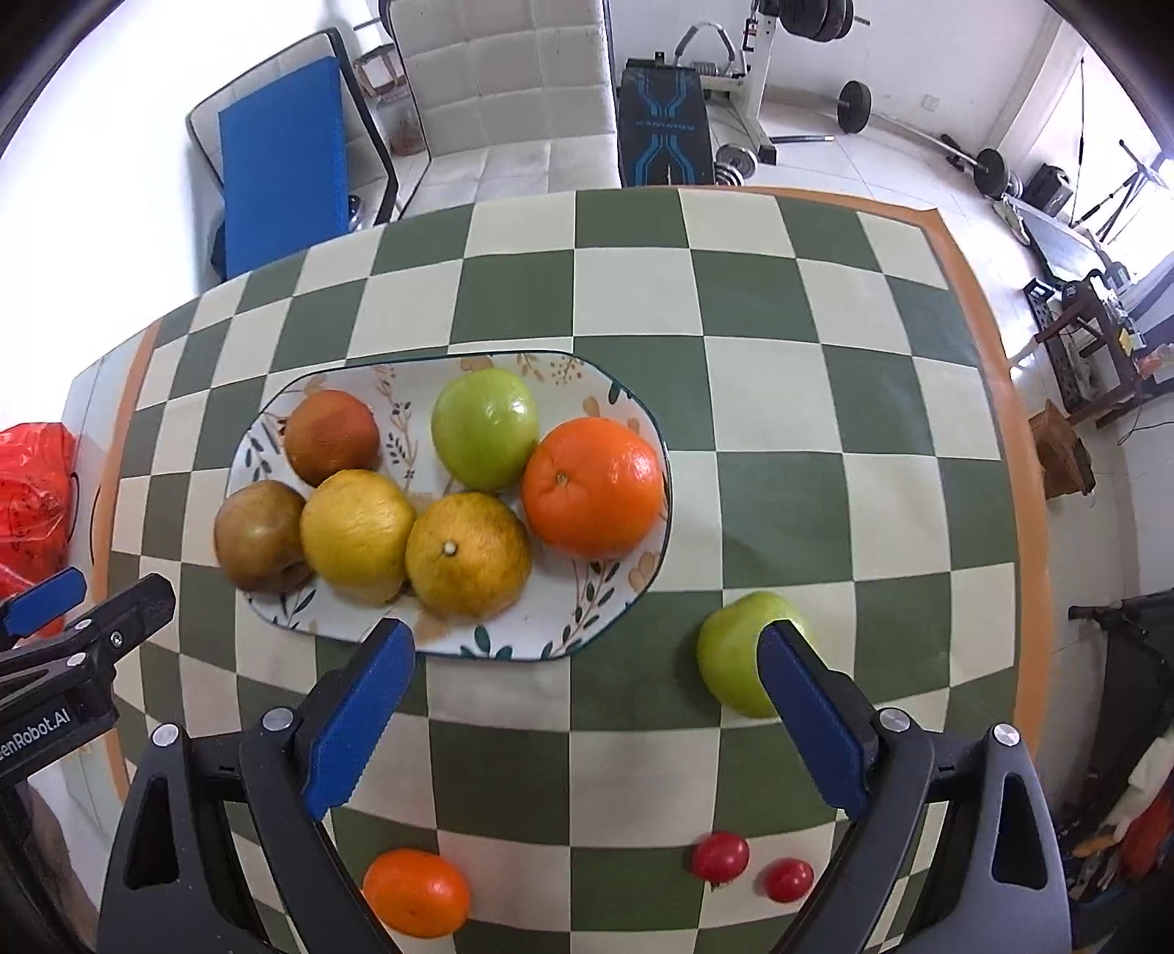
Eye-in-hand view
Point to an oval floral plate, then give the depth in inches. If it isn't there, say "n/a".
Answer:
[558, 639], 7.9 inches
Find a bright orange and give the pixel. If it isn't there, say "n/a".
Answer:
[593, 496]
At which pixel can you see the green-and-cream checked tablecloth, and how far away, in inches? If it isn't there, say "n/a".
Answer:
[793, 382], 9.6 inches
